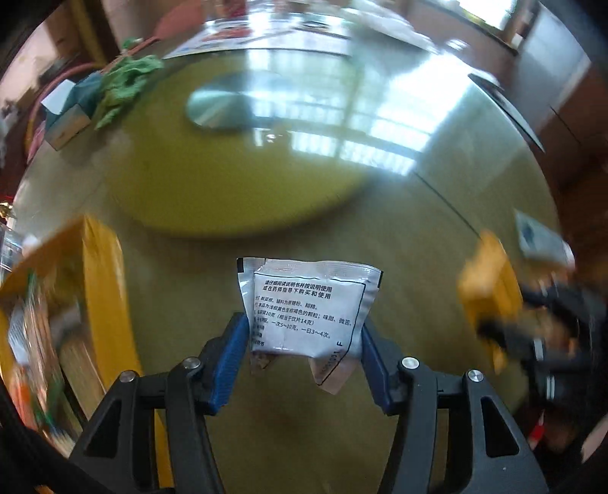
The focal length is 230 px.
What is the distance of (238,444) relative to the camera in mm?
127

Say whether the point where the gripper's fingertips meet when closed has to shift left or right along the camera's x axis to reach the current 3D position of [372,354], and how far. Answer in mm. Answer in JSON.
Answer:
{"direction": "right", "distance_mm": 27}

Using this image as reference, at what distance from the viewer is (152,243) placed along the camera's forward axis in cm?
16.5

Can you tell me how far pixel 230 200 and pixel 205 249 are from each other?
1.64 inches

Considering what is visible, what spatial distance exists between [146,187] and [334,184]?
0.156 meters

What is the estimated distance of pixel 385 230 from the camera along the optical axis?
18.1cm

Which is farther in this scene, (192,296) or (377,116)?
(377,116)

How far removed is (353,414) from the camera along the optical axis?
0.457 ft

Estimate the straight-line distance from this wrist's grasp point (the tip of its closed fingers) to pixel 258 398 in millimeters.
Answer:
71

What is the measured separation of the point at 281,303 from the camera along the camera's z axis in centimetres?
9.8

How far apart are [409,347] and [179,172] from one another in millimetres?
230

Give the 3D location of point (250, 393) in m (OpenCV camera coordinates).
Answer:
(-0.035, 0.096, 0.141)

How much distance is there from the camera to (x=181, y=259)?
0.163m

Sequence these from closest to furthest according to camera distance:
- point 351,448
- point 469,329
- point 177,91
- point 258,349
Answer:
point 258,349, point 351,448, point 469,329, point 177,91

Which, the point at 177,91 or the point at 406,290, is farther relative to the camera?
the point at 177,91

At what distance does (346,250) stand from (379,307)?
0.049 meters

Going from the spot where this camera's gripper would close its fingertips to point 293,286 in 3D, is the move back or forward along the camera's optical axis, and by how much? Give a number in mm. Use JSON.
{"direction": "back", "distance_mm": 31}

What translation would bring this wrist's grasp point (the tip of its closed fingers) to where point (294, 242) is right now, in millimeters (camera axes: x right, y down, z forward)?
(-4, -45, 42)

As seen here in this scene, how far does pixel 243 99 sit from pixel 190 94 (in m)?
0.070

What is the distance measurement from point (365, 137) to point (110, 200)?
0.257m

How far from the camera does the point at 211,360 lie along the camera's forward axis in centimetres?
7.0

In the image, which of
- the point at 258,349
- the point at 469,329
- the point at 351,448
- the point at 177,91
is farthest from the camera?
the point at 177,91

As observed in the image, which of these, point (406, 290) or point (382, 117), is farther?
point (382, 117)

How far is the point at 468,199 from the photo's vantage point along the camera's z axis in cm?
19.6

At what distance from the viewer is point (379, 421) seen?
0.137 meters

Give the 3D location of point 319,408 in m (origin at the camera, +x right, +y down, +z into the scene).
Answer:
(0.013, 0.107, 0.140)

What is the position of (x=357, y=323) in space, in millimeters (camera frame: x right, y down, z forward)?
(23, 27, 91)
